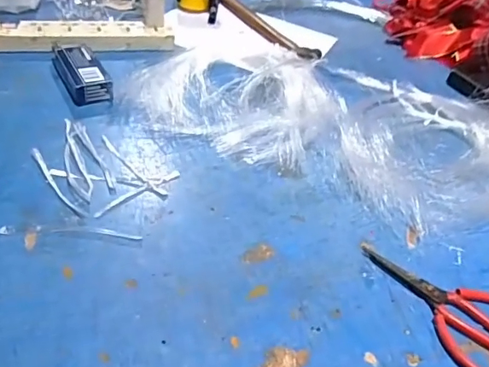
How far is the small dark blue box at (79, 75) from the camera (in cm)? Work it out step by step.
Edge pixels: (67, 46), (98, 103)
True size ≈ 9.2 cm
Size in pixels = √((98 - 67)² + (103 - 46)²) = 65 px
Focal length ≈ 480 px
Distance from the camera = focal length × true size / size in pixels = 480 × 9.2 / 65 = 67.9 cm
